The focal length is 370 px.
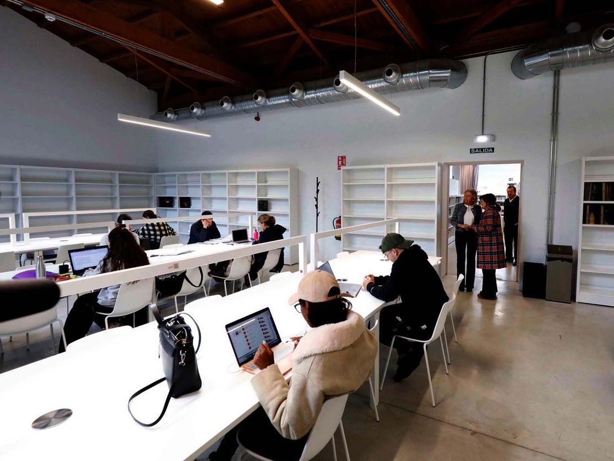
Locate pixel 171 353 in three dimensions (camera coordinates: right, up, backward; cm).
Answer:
(-52, -48, -143)

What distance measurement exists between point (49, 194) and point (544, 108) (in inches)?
372

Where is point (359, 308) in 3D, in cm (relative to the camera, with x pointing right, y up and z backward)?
(38, -55, -263)

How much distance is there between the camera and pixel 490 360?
10.9 feet

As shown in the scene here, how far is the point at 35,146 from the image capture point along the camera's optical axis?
25.3 ft

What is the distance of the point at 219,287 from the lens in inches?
224

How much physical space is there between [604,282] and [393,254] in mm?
3919

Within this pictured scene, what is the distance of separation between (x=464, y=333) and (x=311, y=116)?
197 inches

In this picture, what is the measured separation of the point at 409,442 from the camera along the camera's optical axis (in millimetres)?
2308

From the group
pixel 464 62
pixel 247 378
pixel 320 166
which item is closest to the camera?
pixel 247 378

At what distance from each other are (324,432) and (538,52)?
529cm

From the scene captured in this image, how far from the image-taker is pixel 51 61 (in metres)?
7.84

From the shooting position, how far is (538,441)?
2.31 m

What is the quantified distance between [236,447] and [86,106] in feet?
29.6

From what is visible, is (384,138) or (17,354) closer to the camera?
(17,354)

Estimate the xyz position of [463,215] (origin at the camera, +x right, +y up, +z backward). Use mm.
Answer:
(2328, 224, -5474)

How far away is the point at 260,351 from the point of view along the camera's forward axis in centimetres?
171

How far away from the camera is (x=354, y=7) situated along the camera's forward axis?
4939mm

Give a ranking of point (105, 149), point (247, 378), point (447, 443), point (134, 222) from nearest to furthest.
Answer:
point (247, 378), point (447, 443), point (134, 222), point (105, 149)

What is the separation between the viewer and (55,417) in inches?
54.5

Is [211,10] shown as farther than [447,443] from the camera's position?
Yes

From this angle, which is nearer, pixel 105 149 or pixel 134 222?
pixel 134 222

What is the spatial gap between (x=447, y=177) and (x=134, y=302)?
5186 millimetres
